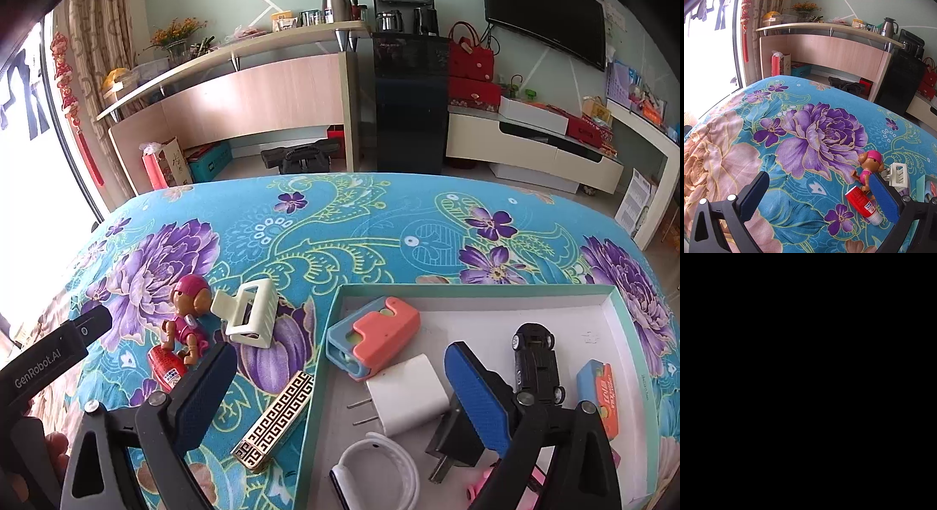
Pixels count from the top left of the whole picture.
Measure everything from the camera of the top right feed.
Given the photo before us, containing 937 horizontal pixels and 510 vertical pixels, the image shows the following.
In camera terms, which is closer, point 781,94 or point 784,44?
point 781,94

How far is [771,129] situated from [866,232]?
9.89 inches

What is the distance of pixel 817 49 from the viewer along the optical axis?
1221 millimetres

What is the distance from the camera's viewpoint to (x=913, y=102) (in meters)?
0.881

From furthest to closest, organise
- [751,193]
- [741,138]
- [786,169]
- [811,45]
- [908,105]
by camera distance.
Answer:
1. [811,45]
2. [908,105]
3. [741,138]
4. [786,169]
5. [751,193]

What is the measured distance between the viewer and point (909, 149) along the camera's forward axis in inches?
8.78

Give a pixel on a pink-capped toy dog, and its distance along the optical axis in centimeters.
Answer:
(869, 165), 16.6 centimeters

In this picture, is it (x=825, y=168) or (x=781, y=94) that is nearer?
(x=825, y=168)

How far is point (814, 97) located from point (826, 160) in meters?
0.205

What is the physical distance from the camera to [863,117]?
11.43 inches

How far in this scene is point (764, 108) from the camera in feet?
0.948

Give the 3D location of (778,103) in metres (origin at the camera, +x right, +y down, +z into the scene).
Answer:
(-0.087, -0.061, 0.307)

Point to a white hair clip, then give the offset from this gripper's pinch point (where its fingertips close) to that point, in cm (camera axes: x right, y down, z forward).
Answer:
[896, 174], offset (14.5, 3.7, 3.3)

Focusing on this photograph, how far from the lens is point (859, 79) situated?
1354mm

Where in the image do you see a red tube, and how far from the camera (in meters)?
(862, 204), 0.129 meters

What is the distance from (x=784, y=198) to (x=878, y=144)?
216 millimetres

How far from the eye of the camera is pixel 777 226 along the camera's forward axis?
0.375ft

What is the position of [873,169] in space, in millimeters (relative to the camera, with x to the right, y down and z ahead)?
(101, 68, 163)

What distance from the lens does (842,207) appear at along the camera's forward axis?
13.9cm

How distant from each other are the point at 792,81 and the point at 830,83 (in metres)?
0.863
